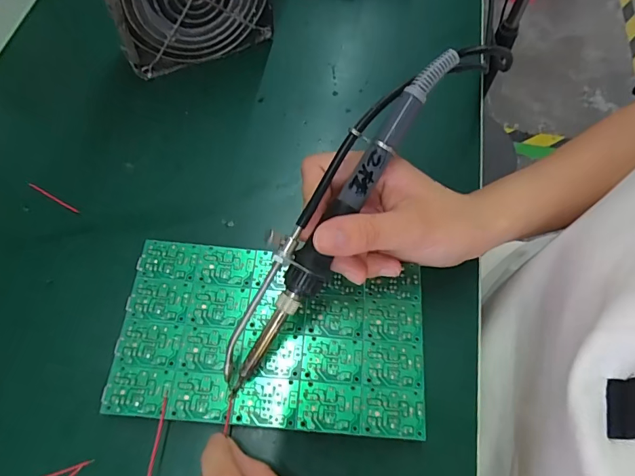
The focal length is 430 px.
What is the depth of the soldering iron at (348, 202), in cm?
22.4
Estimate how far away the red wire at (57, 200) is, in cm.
29.8
